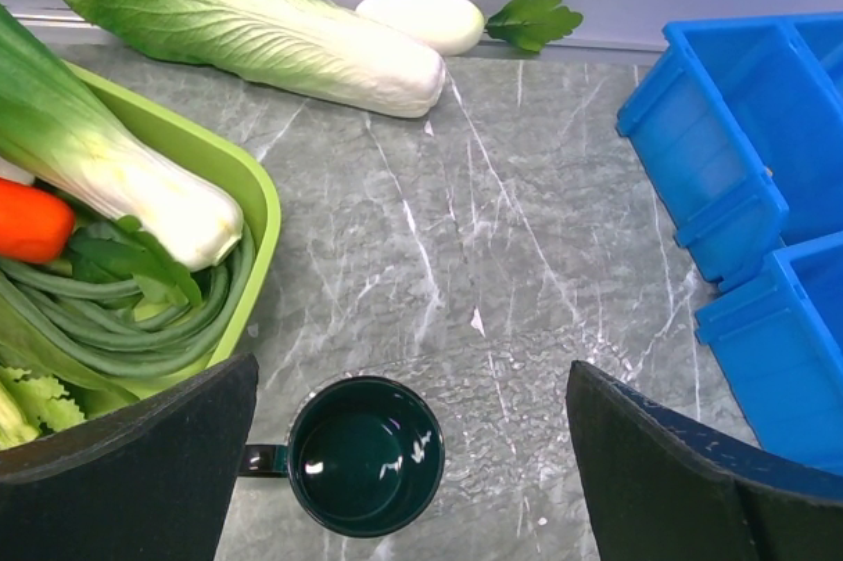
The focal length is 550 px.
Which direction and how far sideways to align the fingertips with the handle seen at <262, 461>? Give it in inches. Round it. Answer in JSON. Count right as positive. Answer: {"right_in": -4}
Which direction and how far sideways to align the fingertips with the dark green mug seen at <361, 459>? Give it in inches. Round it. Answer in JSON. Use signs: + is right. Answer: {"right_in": -2}
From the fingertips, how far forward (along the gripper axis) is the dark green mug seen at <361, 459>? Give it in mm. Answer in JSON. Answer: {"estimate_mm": 76}
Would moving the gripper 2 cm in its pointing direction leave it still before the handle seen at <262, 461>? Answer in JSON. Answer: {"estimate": true}
